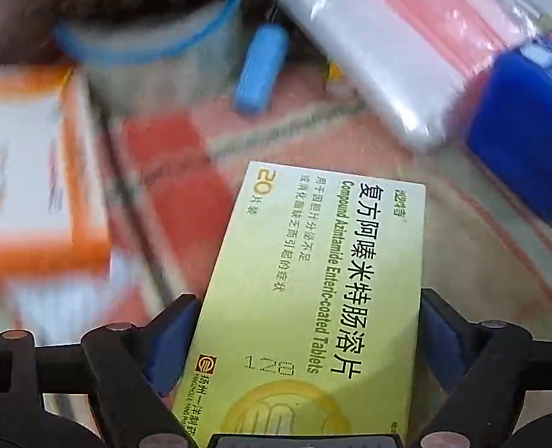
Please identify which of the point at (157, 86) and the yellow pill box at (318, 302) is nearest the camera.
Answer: the yellow pill box at (318, 302)
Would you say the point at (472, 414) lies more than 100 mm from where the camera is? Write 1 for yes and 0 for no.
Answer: 0
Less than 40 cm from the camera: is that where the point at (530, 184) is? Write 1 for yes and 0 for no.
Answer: 1
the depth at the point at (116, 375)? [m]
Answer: 0.083 m
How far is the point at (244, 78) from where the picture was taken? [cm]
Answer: 21.3 cm
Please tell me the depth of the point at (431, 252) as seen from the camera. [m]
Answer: 0.173 m
